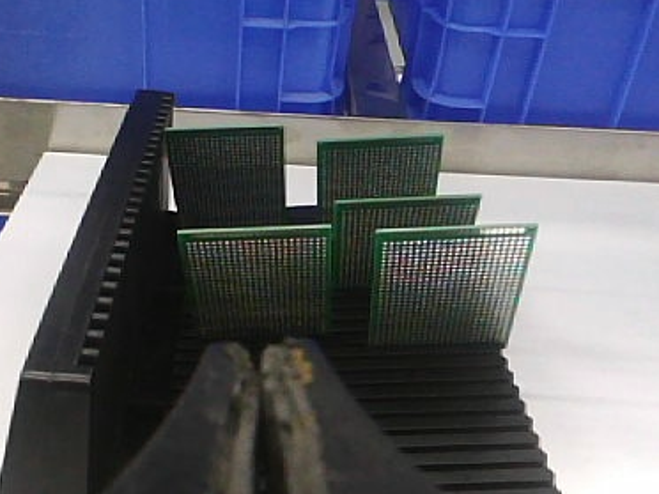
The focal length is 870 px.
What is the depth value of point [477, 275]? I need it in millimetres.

roughly 355 millimetres

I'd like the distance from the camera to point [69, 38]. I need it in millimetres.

roughly 549 millimetres

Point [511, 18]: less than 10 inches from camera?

no

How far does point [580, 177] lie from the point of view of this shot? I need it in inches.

roughly 24.8 inches

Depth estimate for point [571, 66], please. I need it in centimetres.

roughly 59.3 centimetres

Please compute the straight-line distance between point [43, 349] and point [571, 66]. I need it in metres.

roughly 0.443 metres

